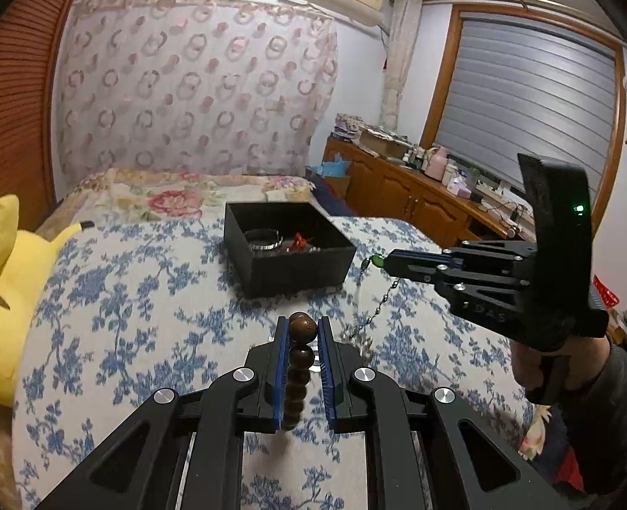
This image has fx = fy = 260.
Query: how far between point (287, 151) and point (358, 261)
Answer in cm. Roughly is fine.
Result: 202
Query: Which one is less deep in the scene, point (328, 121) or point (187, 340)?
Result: point (187, 340)
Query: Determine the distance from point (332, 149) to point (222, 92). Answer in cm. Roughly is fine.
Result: 110
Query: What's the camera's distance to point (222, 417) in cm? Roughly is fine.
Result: 6
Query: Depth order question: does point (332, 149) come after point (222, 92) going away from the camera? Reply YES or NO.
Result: YES.
